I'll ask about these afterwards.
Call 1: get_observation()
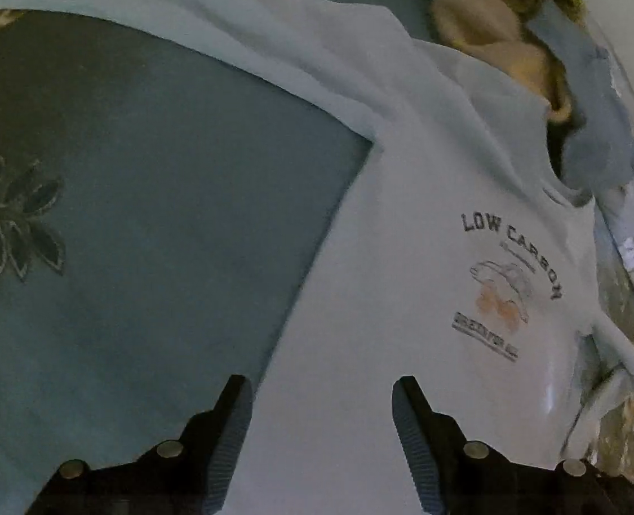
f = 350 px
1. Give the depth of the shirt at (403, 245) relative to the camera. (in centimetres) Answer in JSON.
{"value_cm": 23.0}
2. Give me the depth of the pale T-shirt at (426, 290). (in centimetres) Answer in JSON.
{"value_cm": 23.4}
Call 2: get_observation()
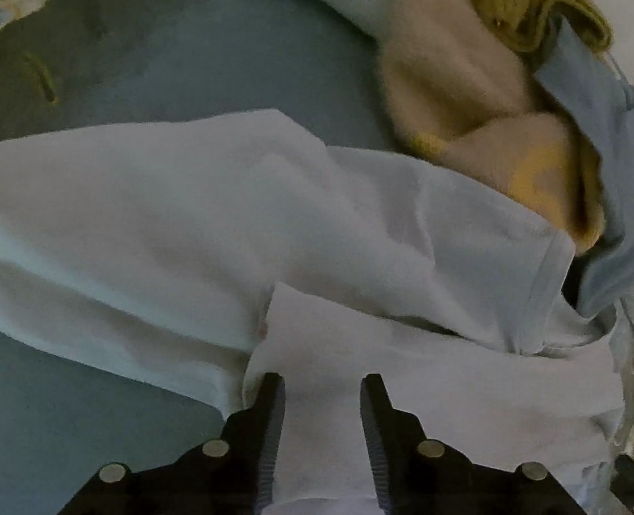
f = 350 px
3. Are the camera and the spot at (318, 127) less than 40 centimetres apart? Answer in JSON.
{"value": true}
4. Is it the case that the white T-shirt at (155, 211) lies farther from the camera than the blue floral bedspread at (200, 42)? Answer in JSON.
{"value": false}
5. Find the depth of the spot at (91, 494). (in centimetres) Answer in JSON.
{"value_cm": 5.3}
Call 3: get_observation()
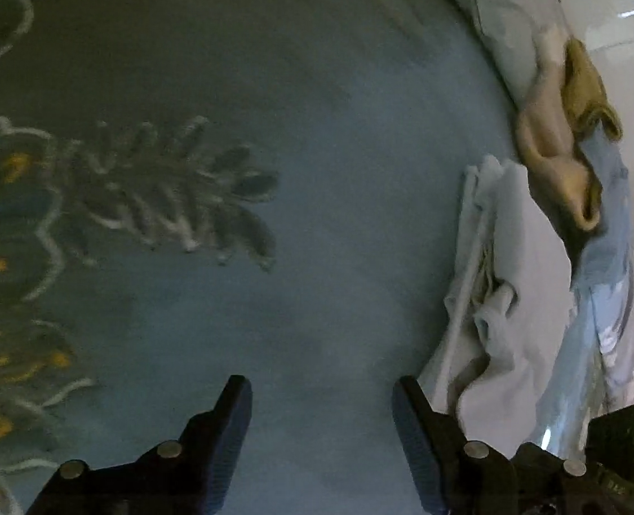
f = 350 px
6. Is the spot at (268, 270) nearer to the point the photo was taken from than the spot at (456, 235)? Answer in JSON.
{"value": true}
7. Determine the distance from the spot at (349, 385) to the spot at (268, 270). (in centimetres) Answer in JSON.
{"value_cm": 7.7}
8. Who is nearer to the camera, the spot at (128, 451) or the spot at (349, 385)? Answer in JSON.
{"value": "spot at (128, 451)"}
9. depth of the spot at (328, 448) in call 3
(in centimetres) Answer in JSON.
{"value_cm": 16.6}
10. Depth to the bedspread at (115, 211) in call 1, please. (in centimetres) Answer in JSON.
{"value_cm": 15.3}
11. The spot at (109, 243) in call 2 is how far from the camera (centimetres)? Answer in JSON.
{"value_cm": 12.3}
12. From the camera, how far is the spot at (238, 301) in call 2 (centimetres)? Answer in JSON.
{"value_cm": 14.1}
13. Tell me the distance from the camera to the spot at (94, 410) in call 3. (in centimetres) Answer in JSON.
{"value_cm": 10.6}
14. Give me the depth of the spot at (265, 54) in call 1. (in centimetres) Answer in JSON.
{"value_cm": 20.3}
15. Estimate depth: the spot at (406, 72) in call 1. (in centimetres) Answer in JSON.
{"value_cm": 26.1}
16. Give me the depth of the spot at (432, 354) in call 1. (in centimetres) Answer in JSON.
{"value_cm": 23.1}
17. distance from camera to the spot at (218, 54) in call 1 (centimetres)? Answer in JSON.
{"value_cm": 18.8}
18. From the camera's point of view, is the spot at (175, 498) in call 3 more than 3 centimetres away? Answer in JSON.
{"value": true}
